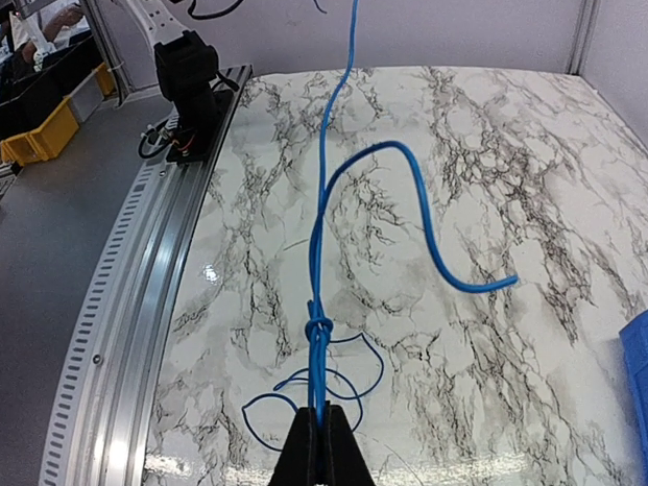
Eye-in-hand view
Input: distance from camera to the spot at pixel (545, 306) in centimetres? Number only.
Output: 29.8
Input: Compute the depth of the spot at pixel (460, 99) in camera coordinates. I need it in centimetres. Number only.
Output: 52.5
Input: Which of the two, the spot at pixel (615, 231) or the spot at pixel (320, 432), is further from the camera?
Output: spot at pixel (615, 231)
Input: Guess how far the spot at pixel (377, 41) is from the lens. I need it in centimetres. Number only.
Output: 63.7
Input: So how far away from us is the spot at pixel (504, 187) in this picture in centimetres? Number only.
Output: 39.6
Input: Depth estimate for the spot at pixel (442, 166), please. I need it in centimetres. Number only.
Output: 42.8
